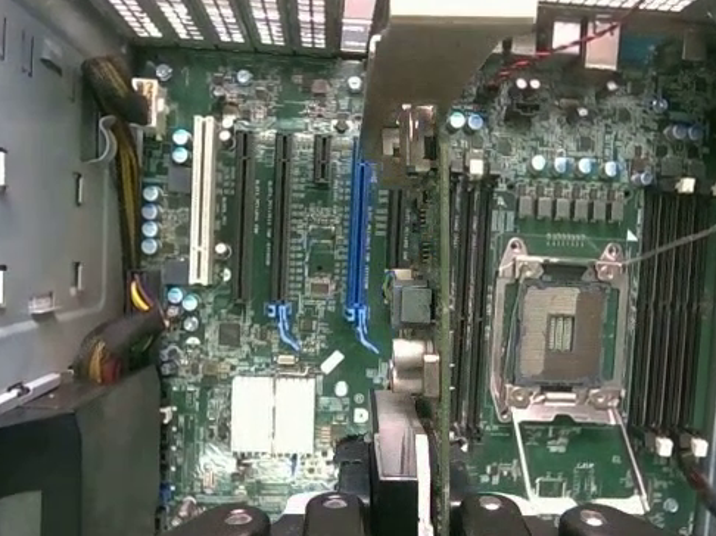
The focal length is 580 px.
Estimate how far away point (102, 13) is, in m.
0.261
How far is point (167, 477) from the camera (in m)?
0.316
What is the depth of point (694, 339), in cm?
32.9
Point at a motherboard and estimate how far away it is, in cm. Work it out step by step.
Position in the image: (298, 261)
Edge pixels: (160, 281), (713, 286)
Size in the image = √((713 − 160)² + (286 − 281)²) = 553 px
Actual size ≈ 30.8 cm
Distance from the camera = focal length × actual size ÷ size in the image = 580 × 30.8 ÷ 553 = 32.3 cm
